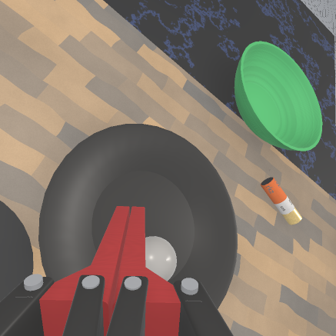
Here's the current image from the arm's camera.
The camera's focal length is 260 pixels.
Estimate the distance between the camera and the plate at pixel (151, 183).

19.4 centimeters

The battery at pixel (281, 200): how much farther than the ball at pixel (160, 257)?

10.7 centimeters

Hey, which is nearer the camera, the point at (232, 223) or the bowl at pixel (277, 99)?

the point at (232, 223)

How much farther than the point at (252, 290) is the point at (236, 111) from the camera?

6.0 centimeters

